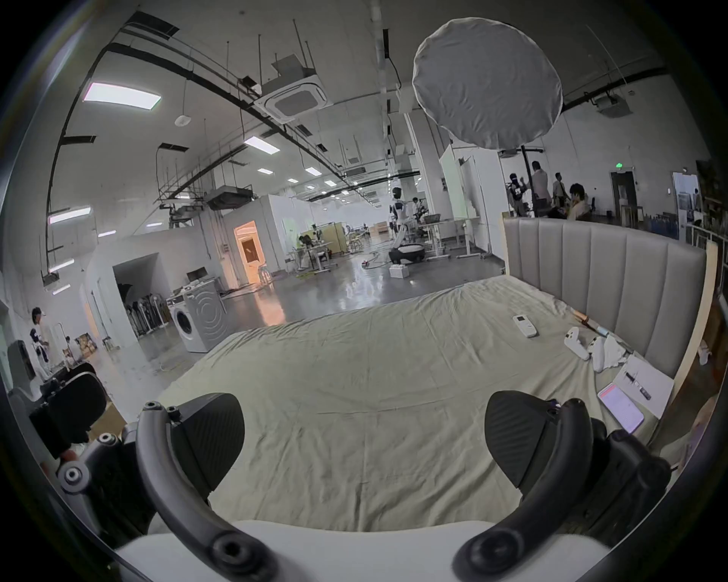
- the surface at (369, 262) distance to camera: 5.5 m
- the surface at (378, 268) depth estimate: 4.6 m
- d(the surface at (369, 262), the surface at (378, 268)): 0.9 m
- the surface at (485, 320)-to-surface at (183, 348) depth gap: 1.8 m
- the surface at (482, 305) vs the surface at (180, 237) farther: the surface at (180, 237)
